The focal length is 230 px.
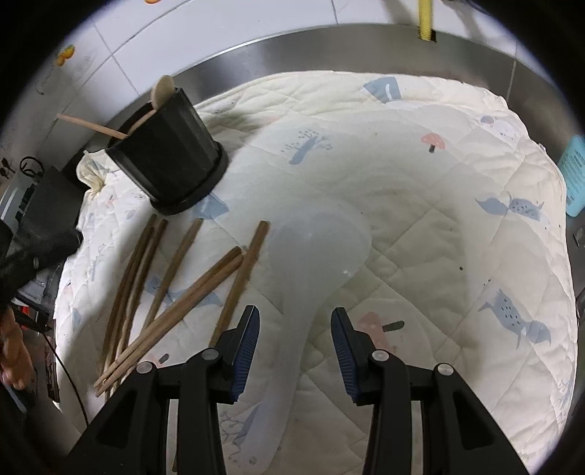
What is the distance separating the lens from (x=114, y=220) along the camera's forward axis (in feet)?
0.88

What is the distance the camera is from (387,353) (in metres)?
0.08

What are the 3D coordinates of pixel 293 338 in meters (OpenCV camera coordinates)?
(0.000, 0.058, 0.138)

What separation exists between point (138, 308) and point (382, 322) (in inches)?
8.69

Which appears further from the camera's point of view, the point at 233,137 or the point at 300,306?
the point at 233,137

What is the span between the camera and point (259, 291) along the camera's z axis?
0.527ft

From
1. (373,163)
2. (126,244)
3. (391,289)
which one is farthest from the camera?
(126,244)

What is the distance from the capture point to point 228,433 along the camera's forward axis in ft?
0.38

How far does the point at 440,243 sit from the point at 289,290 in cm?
11.8

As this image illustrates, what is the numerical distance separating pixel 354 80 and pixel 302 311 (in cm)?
27.6

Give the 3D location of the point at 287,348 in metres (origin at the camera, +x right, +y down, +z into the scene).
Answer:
(-0.004, 0.064, 0.136)

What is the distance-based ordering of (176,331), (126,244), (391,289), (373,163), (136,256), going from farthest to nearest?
(126,244) > (136,256) > (373,163) > (176,331) > (391,289)

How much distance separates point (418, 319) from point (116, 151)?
27.7cm

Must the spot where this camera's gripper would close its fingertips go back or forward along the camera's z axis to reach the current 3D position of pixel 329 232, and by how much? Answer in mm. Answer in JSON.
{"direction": "forward", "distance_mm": 39}

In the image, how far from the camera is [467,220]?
0.459 ft

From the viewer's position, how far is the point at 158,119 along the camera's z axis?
142mm

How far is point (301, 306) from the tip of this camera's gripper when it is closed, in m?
0.02

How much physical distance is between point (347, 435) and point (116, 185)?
0.51 metres

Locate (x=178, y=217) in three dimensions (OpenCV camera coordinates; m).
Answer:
(-0.126, -0.037, 0.222)

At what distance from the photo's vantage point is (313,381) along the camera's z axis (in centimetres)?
12.2

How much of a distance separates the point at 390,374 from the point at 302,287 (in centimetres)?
9.5

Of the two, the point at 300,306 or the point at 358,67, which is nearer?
the point at 300,306

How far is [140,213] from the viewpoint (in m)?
0.25

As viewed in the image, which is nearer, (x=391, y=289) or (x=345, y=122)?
(x=391, y=289)

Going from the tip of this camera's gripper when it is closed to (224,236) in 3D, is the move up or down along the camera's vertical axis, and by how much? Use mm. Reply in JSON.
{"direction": "up", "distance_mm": 49}

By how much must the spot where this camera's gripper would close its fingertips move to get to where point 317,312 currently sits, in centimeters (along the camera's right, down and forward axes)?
(1.5, 0.5, 1.4)

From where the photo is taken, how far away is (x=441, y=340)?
0.11 metres
